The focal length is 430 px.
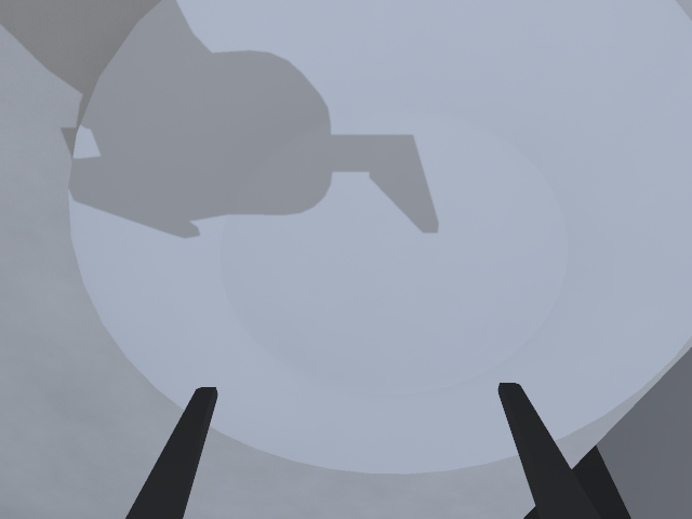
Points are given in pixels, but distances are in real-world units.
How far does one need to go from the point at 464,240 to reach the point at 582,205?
47 mm

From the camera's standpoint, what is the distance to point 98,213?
17.0 centimetres

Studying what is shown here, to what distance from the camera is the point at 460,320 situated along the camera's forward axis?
8.16 inches

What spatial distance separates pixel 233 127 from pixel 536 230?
127mm

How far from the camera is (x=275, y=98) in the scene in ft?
0.489

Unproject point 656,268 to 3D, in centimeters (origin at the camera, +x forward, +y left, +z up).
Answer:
(17.6, -12.7, -0.4)

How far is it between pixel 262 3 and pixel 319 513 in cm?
33.2

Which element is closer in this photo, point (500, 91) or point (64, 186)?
point (500, 91)

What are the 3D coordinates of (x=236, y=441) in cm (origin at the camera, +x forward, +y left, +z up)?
(27.8, 7.1, -11.8)

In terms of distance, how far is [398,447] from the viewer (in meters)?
0.251

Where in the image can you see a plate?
(391, 216)

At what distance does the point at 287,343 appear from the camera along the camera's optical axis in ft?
0.724

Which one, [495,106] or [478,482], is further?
[478,482]

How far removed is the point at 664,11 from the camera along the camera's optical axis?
123 mm

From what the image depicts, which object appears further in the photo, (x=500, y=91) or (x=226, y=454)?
(x=226, y=454)

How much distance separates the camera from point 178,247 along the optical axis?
185 millimetres

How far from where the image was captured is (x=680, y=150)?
147 millimetres

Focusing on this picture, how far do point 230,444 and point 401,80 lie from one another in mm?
245
